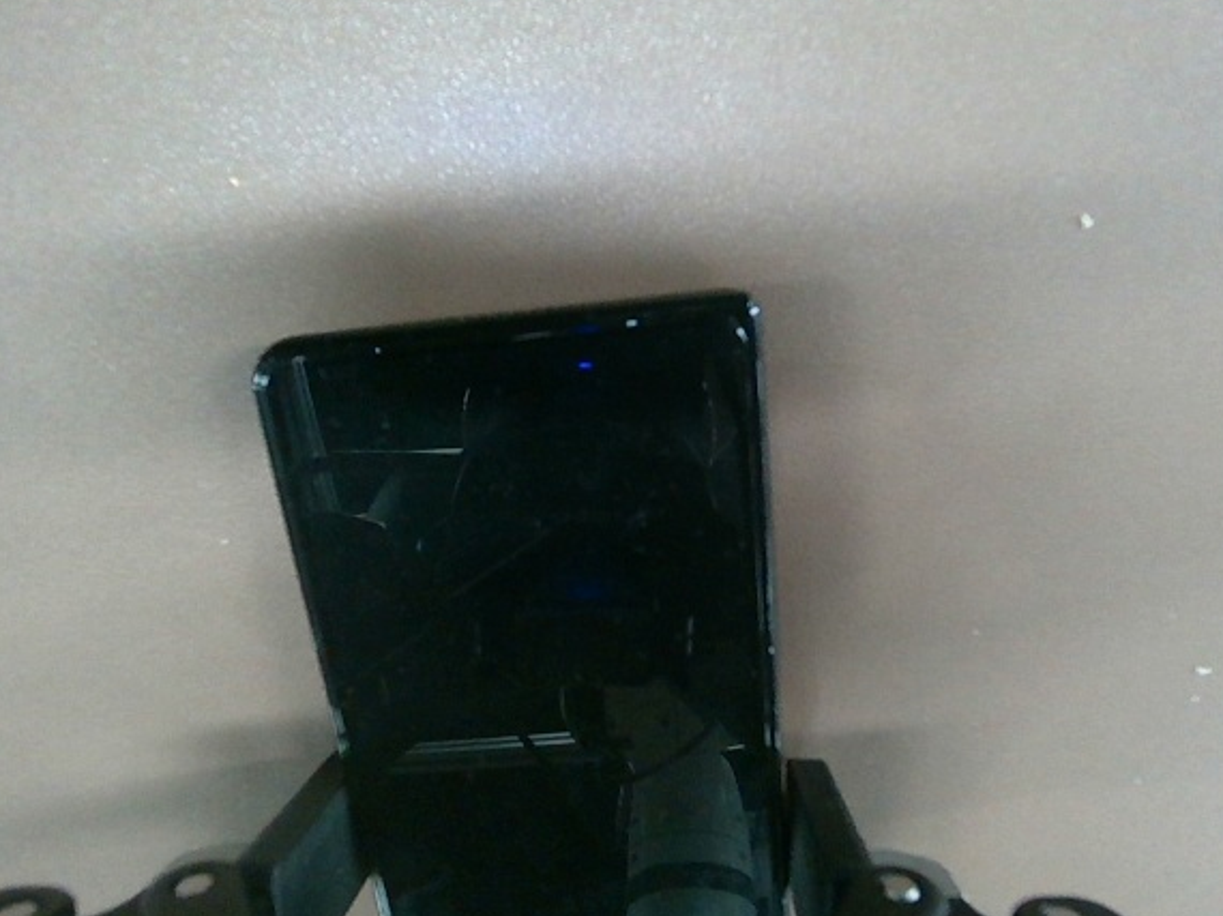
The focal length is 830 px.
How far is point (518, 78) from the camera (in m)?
0.11
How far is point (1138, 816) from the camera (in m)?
0.16
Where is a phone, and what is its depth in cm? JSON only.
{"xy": [528, 503], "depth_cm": 11.8}
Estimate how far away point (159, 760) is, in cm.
14.2
